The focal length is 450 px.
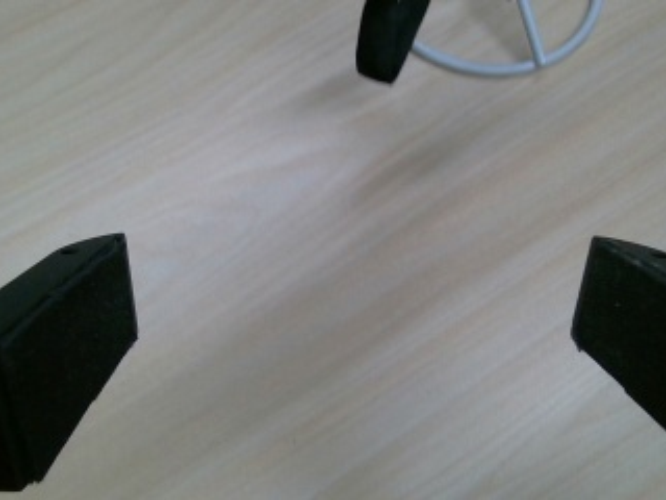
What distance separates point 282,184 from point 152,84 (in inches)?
3.71

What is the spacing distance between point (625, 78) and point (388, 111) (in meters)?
0.136

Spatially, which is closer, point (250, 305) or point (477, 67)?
point (250, 305)

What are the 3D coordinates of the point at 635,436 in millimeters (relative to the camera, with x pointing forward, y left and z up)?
(207, -138, -85)

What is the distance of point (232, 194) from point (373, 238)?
0.249ft

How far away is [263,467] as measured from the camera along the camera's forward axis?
0.199 m

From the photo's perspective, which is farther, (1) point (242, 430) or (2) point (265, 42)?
(2) point (265, 42)

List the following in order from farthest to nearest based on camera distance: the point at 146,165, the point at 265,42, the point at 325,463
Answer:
the point at 265,42 > the point at 146,165 > the point at 325,463

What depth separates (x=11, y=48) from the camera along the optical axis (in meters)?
0.251

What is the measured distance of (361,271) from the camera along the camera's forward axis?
223mm

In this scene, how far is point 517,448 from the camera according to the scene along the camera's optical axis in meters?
0.204

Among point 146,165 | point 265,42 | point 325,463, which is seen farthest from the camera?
point 265,42

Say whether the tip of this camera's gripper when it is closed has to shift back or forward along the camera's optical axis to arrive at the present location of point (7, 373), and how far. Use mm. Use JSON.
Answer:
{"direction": "back", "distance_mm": 55}

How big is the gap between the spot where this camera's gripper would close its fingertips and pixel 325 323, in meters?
0.110

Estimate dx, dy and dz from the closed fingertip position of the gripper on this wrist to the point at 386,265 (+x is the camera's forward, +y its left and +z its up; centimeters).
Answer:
(11.3, -1.9, -0.6)

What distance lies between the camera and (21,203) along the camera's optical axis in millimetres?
228

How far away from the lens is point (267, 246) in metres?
0.225

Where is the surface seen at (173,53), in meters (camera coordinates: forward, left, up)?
(0.253, 0.090, 0.111)

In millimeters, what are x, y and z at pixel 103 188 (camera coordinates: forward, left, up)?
(231, 120, 32)

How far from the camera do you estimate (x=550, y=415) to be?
20.8 cm

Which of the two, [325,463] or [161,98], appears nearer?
[325,463]

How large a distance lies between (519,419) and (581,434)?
0.029 m

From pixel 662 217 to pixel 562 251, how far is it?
57 millimetres

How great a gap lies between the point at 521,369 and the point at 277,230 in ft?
0.441

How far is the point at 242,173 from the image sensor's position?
0.235 meters

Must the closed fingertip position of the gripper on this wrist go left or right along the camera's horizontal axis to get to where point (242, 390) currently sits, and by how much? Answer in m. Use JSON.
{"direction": "left", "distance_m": 0.049}

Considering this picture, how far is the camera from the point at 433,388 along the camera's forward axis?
21.0cm
